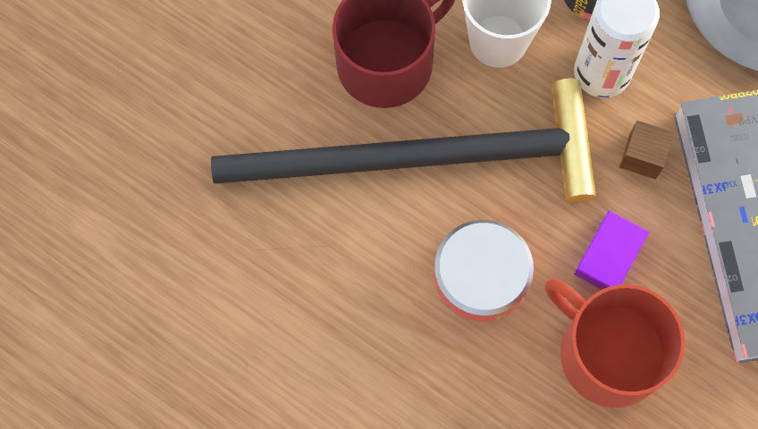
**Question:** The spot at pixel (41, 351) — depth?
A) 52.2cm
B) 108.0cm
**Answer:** B) 108.0cm

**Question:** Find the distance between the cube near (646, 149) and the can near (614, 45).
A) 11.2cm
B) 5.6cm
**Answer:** A) 11.2cm

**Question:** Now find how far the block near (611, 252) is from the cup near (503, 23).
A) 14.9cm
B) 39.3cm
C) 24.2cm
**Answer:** C) 24.2cm

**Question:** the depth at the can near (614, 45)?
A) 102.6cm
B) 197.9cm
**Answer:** A) 102.6cm

